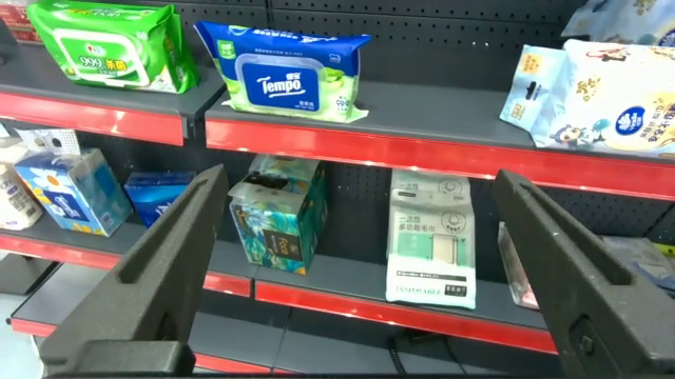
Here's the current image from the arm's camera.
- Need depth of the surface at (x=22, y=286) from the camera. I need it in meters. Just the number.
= 1.267
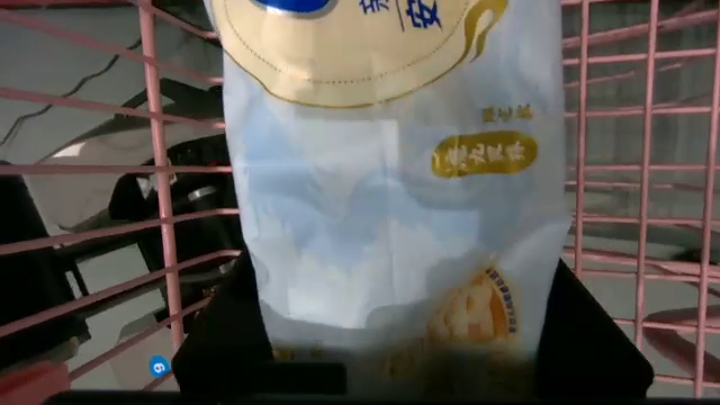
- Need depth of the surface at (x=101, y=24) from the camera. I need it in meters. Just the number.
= 0.982
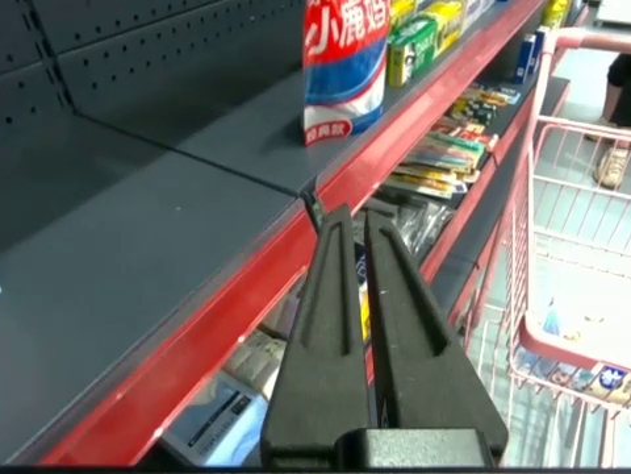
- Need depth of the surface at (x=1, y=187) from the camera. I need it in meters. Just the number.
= 0.358
